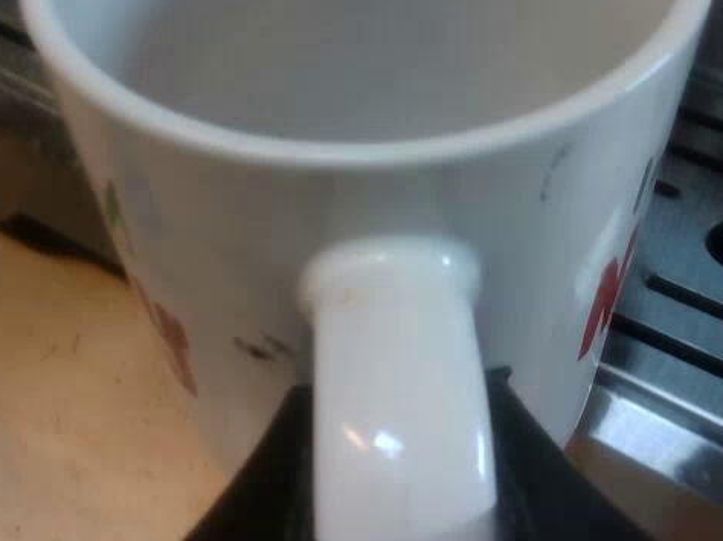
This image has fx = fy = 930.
- What distance is the white mug seen at x=369, y=11 from the camera at, in cm?
= 16.1
- What distance is the surface at x=209, y=172 from the camera at, in cm?
= 9.4
- What distance is the wooden table seen at x=3, y=407 from the camera at, in cm?
= 27.0
- What distance is the surface at x=694, y=122 from the camera at, in cm?
= 26.5
